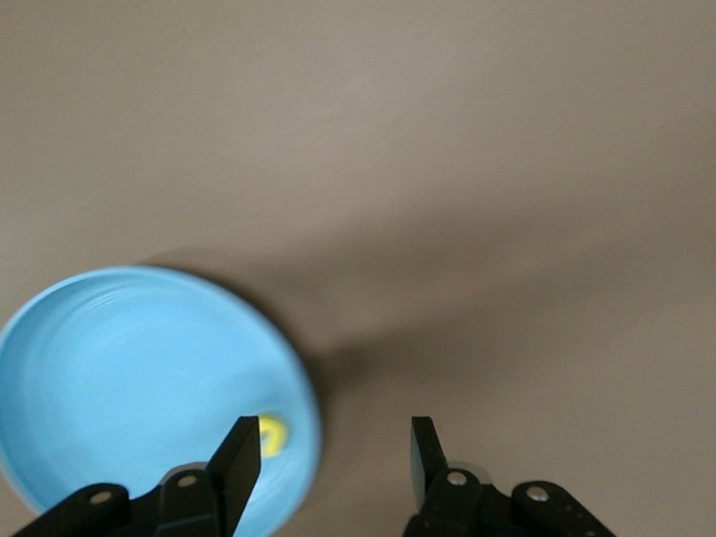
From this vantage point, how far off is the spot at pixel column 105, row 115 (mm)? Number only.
241
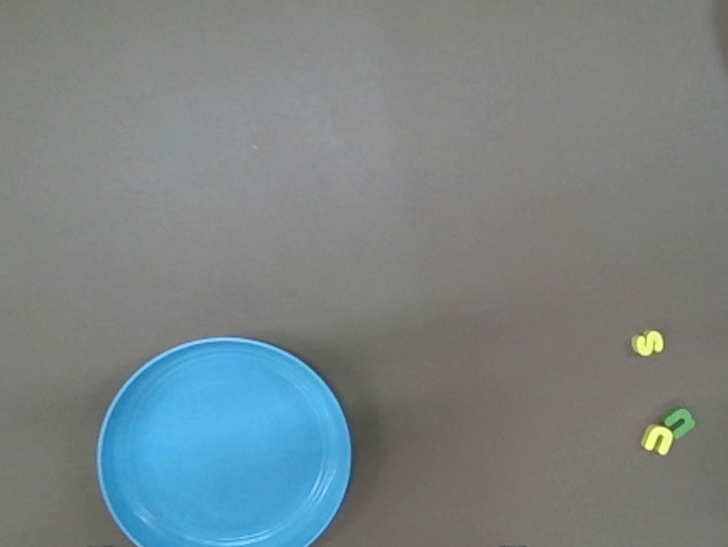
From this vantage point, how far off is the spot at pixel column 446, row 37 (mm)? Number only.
528
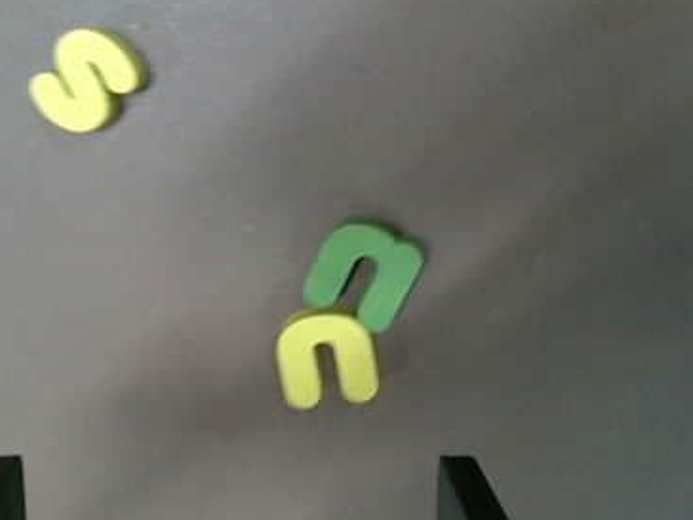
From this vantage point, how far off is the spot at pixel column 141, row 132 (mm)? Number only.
174
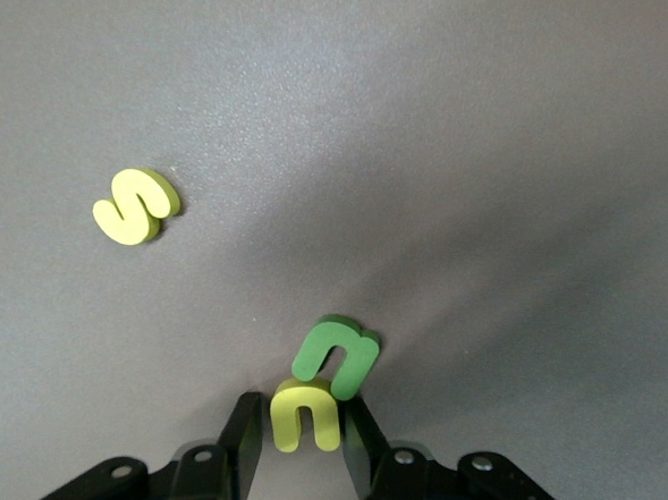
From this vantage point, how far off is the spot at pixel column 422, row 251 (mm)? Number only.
140
